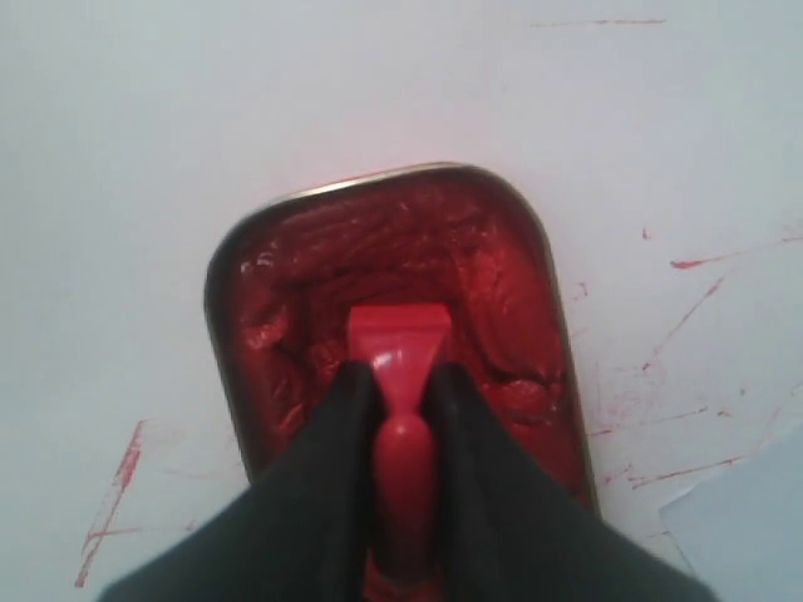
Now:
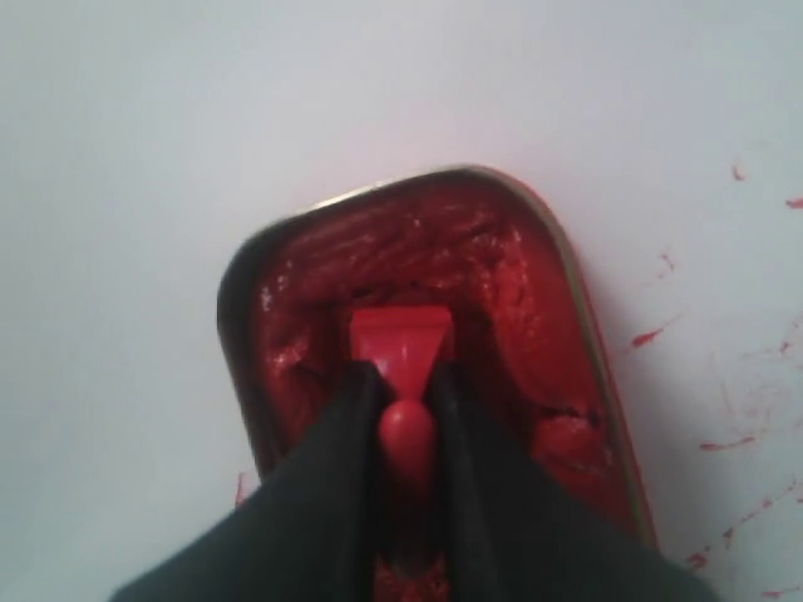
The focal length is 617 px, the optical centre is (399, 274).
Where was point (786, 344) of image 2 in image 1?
[647, 364]
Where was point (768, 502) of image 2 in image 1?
[609, 478]
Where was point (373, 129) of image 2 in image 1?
[368, 114]
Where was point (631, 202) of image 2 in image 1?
[568, 236]
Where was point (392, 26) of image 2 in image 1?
[407, 26]
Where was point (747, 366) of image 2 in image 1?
[618, 377]
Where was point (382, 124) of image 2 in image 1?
[377, 112]
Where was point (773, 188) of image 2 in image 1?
[665, 249]
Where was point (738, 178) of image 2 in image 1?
[644, 236]
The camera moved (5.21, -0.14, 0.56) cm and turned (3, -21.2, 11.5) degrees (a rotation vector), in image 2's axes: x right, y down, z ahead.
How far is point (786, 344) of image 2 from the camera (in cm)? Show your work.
Match in image 1: (647, 364)
Lens distortion: small
With the camera's turn undone = (647, 364) rotated by (-3, 21.2, -11.5) degrees = (1002, 334)
Shift in x = 1002 − 786 = 216 px
Pixels from centre = 1002 − 399 = 603 px
Depth = (focal length × move right − pixels from centre × move ahead) / shift = (617 × 5.21 − 603 × 0.56) / 216 = (3214.57 − 337.68) / 216 = 2876.89 / 216 = 13.3 cm
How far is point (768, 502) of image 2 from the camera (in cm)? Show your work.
Match in image 1: (609, 478)
Lens distortion: small
With the camera's turn undone = (609, 478) rotated by (-3, 21.2, -11.5) degrees = (980, 486)
Shift in x = 980 − 768 = 212 px
Pixels from centre = 980 − 399 = 581 px
Depth = (focal length × move right − pixels from centre × move ahead) / shift = (617 × 5.21 − 581 × 0.56) / 212 = (3214.57 − 325.36) / 212 = 2889.21 / 212 = 13.6 cm
